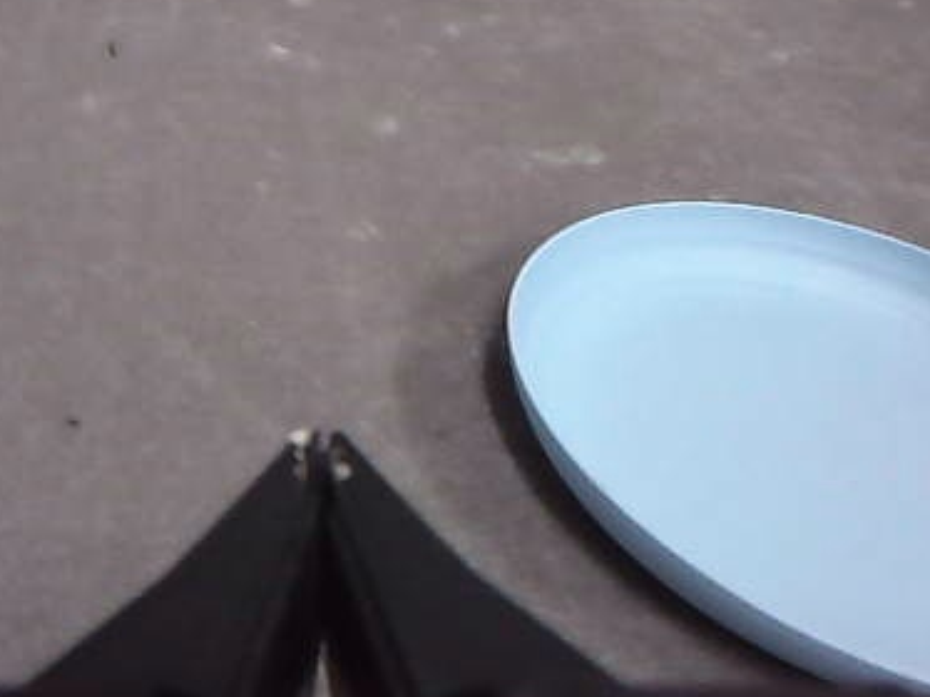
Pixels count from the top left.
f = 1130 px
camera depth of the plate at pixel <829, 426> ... 335 millimetres
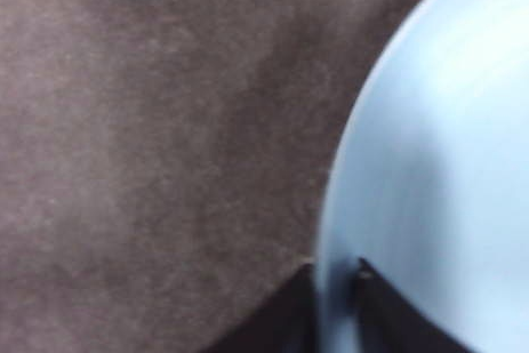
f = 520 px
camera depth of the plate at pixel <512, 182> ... 152 millimetres
